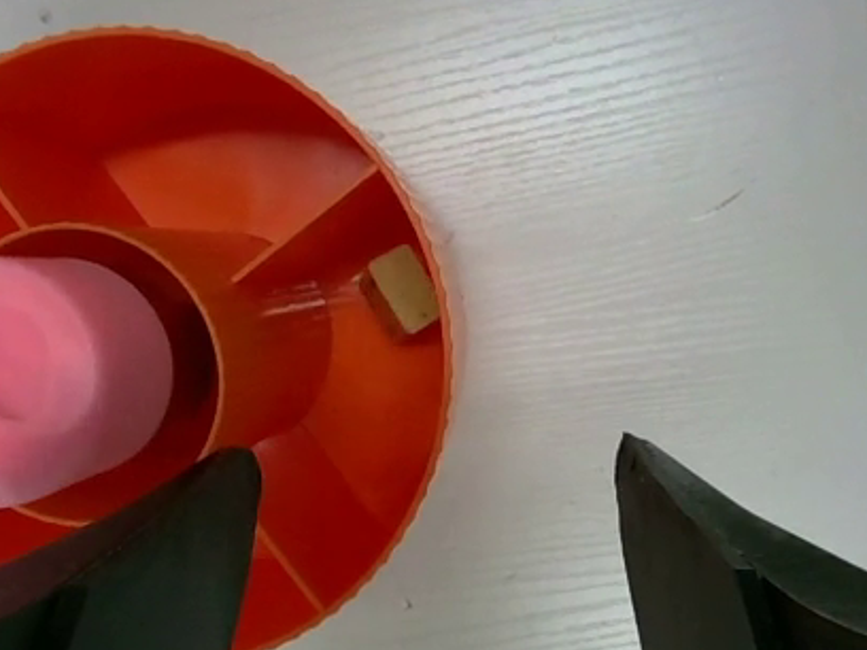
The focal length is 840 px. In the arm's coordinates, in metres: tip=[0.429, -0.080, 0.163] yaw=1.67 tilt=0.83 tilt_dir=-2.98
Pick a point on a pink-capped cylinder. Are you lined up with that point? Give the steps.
Pink-capped cylinder: at (11, 374)
Spot straight below the gripper: (479, 390)
Error right in the image ≈ -0.065 m
Error up in the image ≈ 0.017 m
Image right, in the arm's axes = (cos(yaw), sin(yaw)) = (cos(1.67), sin(1.67)) = (-0.099, 0.995)
Image up, in the arm's axes = (-sin(yaw), cos(yaw)) = (-0.995, -0.099)
Move = error right × image right + error up × image up = -0.065 × (-0.099, 0.995) + 0.017 × (-0.995, -0.099) = (-0.010, -0.066) m
New position = tip + move = (0.429, -0.080) + (-0.010, -0.066) = (0.419, -0.146) m
Length of the move = √((-0.010)² + (-0.066)²) = 0.067 m
Lined up (within 0.02 m)? 0.067 ≥ 0.02, so no
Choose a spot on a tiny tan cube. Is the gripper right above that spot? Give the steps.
Tiny tan cube: at (402, 287)
Spot straight below the gripper: (479, 390)
Error right in the image ≈ -0.018 m
Error up in the image ≈ 0.033 m
Image right, in the arm's axes = (cos(yaw), sin(yaw)) = (cos(1.67), sin(1.67)) = (-0.099, 0.995)
Image up, in the arm's axes = (-sin(yaw), cos(yaw)) = (-0.995, -0.099)
Move = error right × image right + error up × image up = -0.018 × (-0.099, 0.995) + 0.033 × (-0.995, -0.099) = (-0.031, -0.021) m
New position = tip + move = (0.429, -0.080) + (-0.031, -0.021) = (0.398, -0.101) m
Length of the move = √((-0.031)² + (-0.021)²) = 0.037 m
Lined up (within 0.02 m)? 0.037 ≥ 0.02, so no
